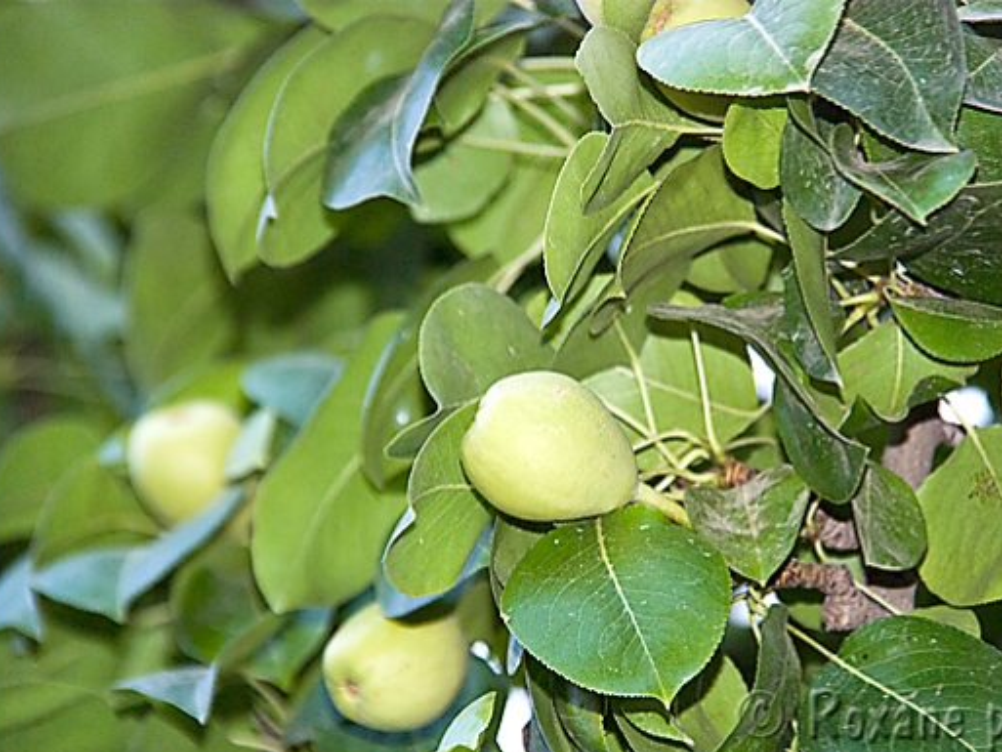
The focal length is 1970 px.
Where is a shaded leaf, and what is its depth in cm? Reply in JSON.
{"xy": [928, 711], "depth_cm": 49.1}
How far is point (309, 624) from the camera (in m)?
0.633
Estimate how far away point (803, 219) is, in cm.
47.9
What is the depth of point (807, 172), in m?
0.479
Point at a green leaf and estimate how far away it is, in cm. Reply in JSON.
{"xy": [327, 497], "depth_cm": 60.0}
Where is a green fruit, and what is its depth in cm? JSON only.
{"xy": [547, 450], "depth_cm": 48.0}
